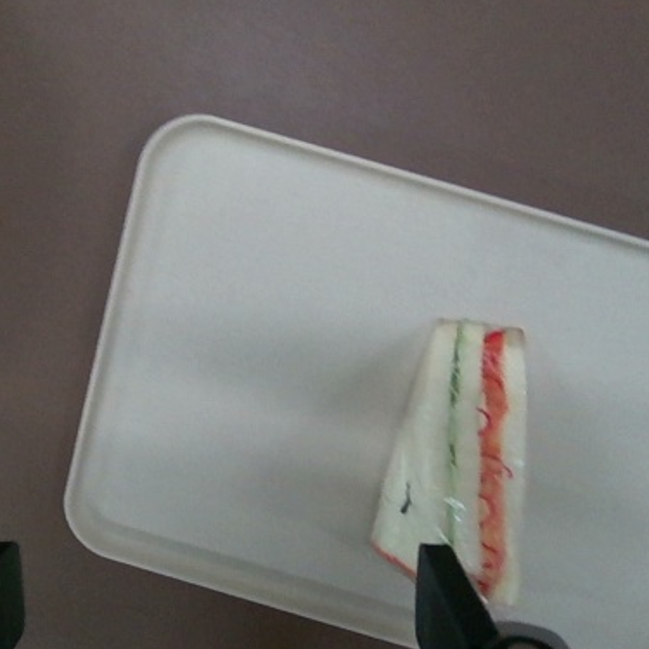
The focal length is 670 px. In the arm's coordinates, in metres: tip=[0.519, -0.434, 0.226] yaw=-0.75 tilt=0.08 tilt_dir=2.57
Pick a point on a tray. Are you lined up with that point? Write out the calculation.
Tray: pixel (236, 362)
Going straight down, the gripper lands at: (283, 357)
Offset right in the image ≈ -0.028 m
Offset up in the image ≈ -0.004 m
Image right, in the arm's axes = (cos(yaw), sin(yaw)) = (cos(-0.75), sin(-0.75)) = (0.732, -0.682)
Image up, in the arm's axes = (-sin(yaw), cos(yaw)) = (0.682, 0.732)
Move = offset right · image right + offset up · image up = -0.028 · (0.732, -0.682) + (-0.004) · (0.682, 0.732) = (-0.023, 0.016) m
Goal = tip + move = (0.519, -0.434) + (-0.023, 0.016) = (0.496, -0.418) m
Distance to move = √((-0.023)² + 0.016²) = 0.028 m
Lined up (within 0.02 m)? 0.028 ≥ 0.02, so no
